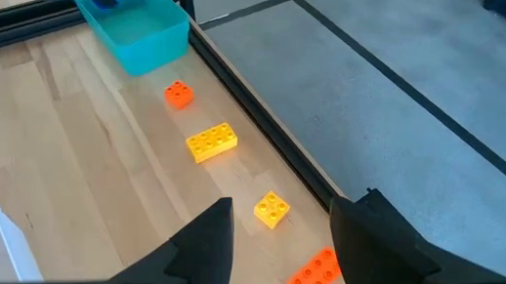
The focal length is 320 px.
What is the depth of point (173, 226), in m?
0.393
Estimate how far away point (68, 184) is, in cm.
41.3
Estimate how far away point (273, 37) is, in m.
1.822
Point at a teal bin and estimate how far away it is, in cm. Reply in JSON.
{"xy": [141, 28], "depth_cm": 58.1}
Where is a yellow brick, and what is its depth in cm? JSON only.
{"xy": [214, 141], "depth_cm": 44.3}
